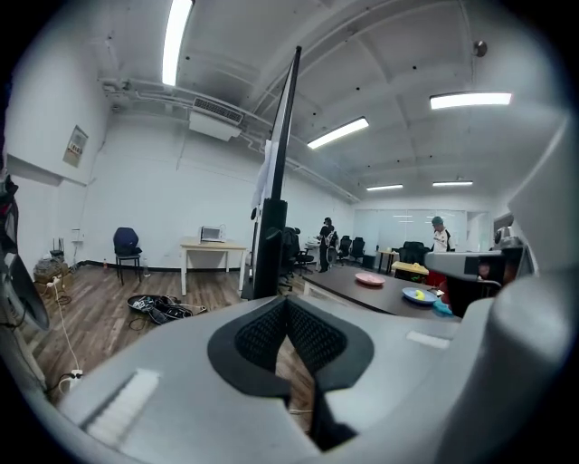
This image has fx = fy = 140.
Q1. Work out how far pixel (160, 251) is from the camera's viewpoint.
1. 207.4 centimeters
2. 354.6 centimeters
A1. 1

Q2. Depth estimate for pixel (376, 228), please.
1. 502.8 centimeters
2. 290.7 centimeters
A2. 1

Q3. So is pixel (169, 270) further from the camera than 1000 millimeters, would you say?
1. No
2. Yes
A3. 2

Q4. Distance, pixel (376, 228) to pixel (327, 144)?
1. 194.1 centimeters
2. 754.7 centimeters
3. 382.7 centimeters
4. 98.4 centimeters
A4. 3

